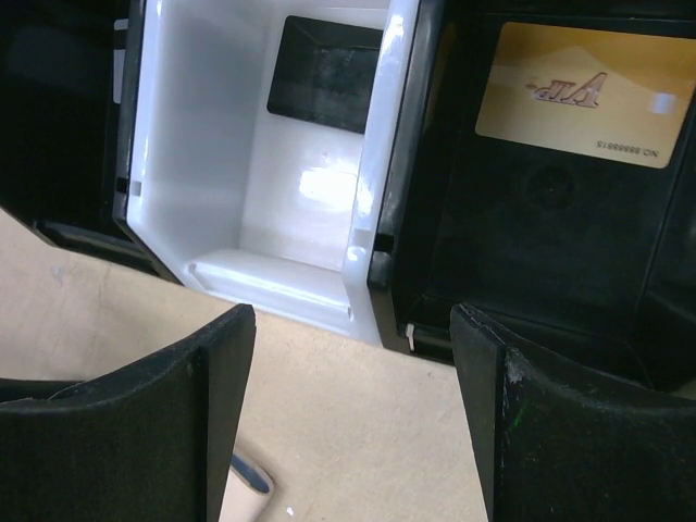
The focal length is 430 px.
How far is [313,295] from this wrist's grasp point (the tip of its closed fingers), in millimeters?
62

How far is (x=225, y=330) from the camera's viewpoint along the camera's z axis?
0.118m

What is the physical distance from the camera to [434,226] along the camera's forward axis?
213mm

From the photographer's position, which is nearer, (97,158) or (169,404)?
(169,404)

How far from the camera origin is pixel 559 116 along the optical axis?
0.663ft

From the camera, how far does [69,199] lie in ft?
0.914

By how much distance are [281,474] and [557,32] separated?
29.7cm

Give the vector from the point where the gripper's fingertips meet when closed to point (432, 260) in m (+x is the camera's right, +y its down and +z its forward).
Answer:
(0.042, -0.019, 0.078)

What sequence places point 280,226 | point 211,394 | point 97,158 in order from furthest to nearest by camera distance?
point 97,158
point 280,226
point 211,394

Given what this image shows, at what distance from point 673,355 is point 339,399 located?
17.0 cm

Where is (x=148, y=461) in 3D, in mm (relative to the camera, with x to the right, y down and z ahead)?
(-37, 34, 75)

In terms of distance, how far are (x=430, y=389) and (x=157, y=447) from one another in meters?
0.182

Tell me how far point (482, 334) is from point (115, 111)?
296mm

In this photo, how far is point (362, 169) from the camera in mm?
156

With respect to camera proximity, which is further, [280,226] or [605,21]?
[280,226]

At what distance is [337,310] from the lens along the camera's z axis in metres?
0.204

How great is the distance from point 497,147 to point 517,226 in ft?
0.134

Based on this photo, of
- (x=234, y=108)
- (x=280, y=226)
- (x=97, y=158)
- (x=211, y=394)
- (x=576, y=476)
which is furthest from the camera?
(x=97, y=158)

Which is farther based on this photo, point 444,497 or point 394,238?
point 444,497

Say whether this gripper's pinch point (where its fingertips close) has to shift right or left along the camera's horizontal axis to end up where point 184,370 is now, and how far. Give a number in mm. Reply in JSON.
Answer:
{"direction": "left", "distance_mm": 35}

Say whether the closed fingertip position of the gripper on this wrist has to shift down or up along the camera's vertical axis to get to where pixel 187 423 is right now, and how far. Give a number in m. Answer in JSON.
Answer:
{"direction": "down", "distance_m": 0.018}

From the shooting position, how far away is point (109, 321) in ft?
1.050

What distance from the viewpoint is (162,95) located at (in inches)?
7.54

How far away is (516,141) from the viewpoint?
8.24 inches

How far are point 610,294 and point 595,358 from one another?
0.103 feet

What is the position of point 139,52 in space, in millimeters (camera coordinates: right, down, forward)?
(-95, -95, 186)

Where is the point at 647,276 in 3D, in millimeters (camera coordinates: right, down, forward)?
(135, 5, 195)
